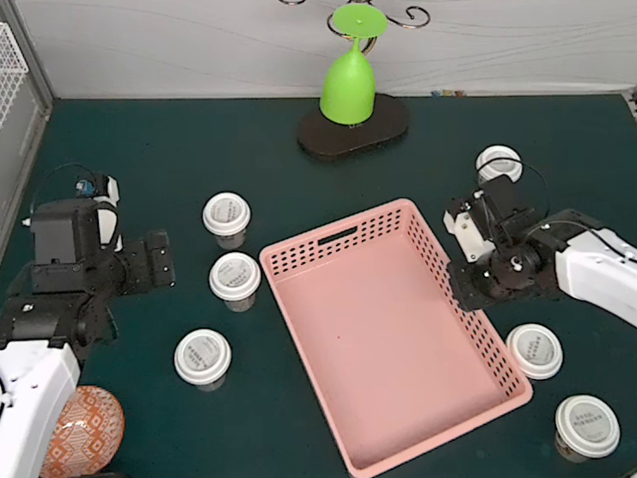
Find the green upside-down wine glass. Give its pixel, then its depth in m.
(347, 84), 0.924 m
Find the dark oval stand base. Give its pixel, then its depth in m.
(319, 137), 1.170 m
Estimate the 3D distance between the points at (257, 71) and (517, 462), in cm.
80.3
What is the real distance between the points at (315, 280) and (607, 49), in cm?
71.2
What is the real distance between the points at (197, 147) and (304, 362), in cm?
49.3
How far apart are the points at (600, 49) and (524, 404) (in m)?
0.711
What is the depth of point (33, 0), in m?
1.089
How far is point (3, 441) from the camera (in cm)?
46.3
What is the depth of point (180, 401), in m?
0.822
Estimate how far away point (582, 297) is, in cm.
61.3
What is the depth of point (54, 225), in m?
0.601
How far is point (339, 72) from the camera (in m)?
0.916
